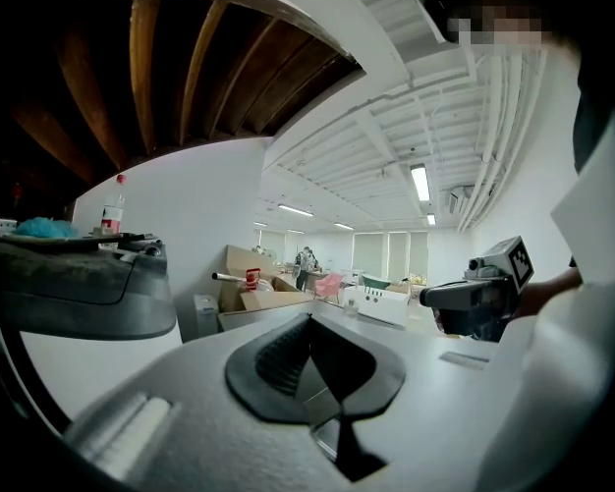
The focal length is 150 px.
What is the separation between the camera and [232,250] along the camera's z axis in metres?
1.396

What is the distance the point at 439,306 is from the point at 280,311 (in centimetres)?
62.9

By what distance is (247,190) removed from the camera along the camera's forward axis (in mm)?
1533

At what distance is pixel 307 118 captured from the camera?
114.6 centimetres

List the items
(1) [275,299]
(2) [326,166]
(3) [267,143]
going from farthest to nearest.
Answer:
(2) [326,166], (3) [267,143], (1) [275,299]

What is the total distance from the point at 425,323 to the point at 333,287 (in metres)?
2.600

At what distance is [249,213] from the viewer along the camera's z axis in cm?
158.7

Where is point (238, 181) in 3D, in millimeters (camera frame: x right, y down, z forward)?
(-746, -696, 1433)

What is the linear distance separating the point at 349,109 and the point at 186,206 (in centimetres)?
170.0

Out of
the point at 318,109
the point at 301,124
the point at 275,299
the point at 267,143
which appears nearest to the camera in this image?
the point at 275,299

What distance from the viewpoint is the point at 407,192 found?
8.021ft

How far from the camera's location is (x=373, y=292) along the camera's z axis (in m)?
3.326

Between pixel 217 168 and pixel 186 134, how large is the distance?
44.6cm

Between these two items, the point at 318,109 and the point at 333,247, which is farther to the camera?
the point at 333,247

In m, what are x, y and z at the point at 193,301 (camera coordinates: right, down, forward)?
(-1.119, 0.555, 1.198)

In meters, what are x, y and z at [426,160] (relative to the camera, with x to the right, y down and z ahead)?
(1.741, -1.239, 1.623)

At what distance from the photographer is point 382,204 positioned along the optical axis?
3.742m

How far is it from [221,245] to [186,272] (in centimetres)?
43.5

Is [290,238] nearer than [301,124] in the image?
No

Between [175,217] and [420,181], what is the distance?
9.618 feet

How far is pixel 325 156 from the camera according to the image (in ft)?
6.865

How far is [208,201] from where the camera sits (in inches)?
48.94

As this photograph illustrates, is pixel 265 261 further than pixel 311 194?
No
